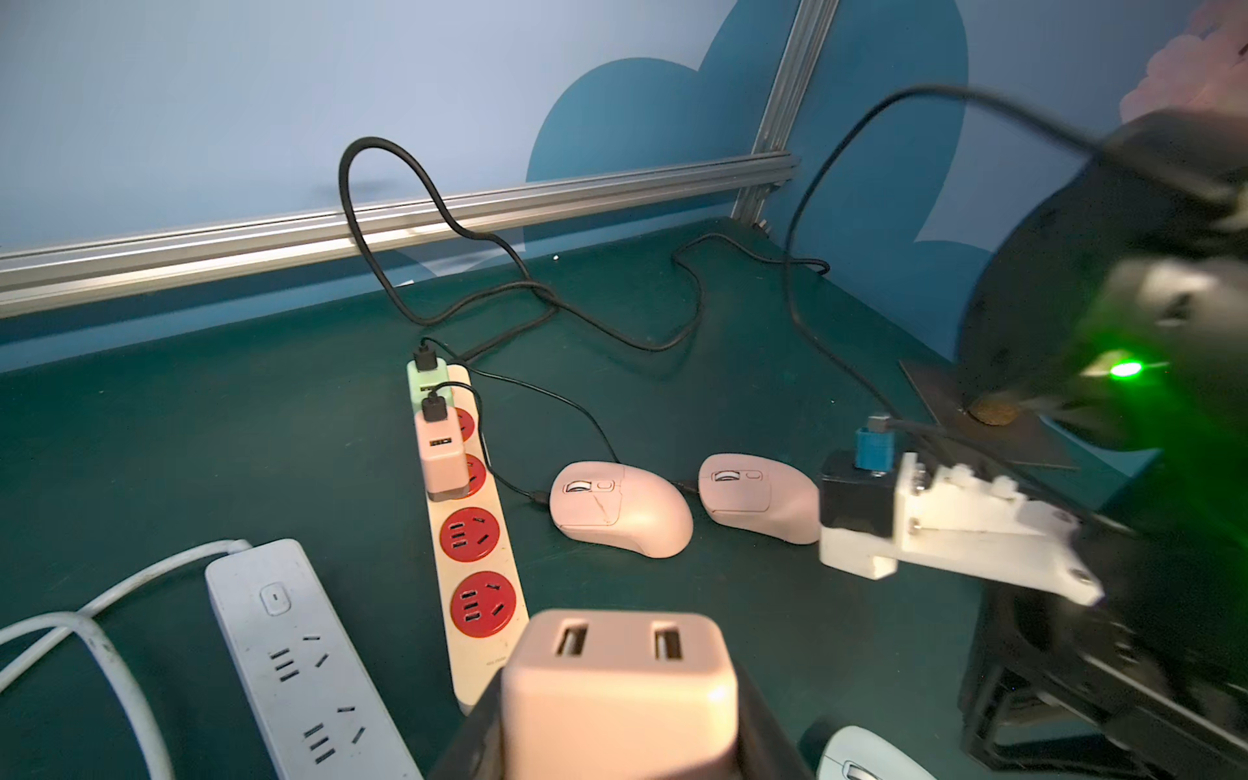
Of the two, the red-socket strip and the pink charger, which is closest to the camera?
the pink charger
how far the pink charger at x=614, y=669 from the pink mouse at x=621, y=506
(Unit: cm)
22.1 centimeters
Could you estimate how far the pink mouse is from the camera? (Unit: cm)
29.4 centimeters
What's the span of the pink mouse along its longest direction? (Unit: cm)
10.2 centimeters
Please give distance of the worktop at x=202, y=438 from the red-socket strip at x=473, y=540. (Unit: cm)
22.3 centimeters
